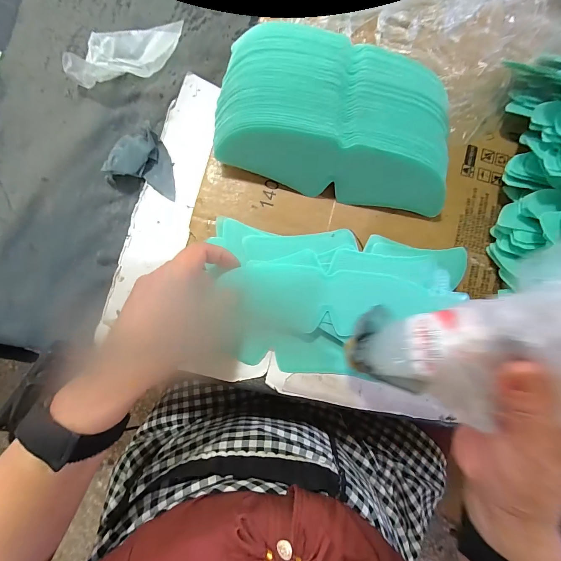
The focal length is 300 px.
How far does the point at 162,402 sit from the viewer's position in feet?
1.421

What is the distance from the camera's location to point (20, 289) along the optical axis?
0.292 meters

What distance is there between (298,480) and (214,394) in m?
0.170

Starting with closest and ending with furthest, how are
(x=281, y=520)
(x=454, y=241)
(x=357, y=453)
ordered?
1. (x=281, y=520)
2. (x=454, y=241)
3. (x=357, y=453)

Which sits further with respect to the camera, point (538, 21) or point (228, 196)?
point (538, 21)

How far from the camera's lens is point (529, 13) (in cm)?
36.4

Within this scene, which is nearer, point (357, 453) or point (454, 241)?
point (454, 241)

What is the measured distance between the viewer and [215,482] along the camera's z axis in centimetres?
29.3

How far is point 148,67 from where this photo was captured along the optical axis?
324 mm

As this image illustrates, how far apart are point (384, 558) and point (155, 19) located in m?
0.585

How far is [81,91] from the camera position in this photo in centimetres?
31.2

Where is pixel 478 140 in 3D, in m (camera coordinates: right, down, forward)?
(0.229, -0.162, 0.347)

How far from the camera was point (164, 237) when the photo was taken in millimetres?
312

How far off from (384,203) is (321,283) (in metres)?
0.116

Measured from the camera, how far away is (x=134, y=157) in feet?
0.987

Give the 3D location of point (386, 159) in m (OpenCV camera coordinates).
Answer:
(0.103, -0.118, 0.292)

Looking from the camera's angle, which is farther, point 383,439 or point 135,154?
point 383,439

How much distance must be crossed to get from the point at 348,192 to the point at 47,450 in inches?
12.71

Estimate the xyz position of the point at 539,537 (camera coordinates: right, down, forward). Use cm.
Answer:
(16.1, 15.9, 18.6)

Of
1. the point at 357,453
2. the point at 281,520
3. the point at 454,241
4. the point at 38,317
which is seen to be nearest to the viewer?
the point at 281,520

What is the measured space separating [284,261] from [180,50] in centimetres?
26.2

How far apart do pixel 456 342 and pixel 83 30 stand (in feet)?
1.507

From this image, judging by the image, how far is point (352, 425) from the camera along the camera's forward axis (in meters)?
0.460
